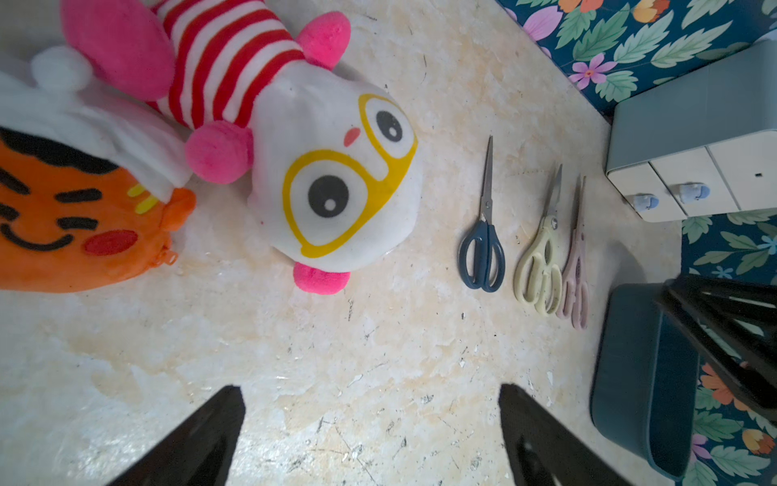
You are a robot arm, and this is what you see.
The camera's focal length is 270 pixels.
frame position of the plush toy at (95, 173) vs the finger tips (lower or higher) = higher
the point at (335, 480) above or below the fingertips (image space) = below
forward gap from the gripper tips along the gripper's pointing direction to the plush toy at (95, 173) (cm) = 5.5
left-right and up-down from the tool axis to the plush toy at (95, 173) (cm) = 12.1 to the left, 6.1 up
